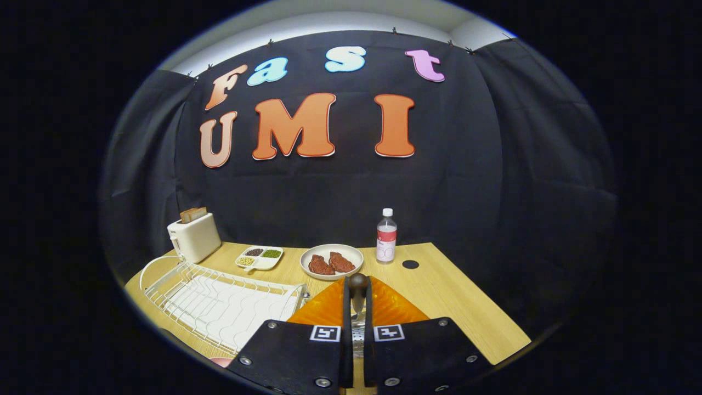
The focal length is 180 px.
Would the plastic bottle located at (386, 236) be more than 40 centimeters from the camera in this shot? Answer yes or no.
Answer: yes
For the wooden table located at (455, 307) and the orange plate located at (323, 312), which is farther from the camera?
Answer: the wooden table
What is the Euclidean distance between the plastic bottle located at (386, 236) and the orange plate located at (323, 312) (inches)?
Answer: about 16 inches
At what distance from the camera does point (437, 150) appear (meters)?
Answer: about 0.61 meters
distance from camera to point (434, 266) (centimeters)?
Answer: about 46 centimeters
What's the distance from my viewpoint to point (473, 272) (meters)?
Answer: about 0.69 meters
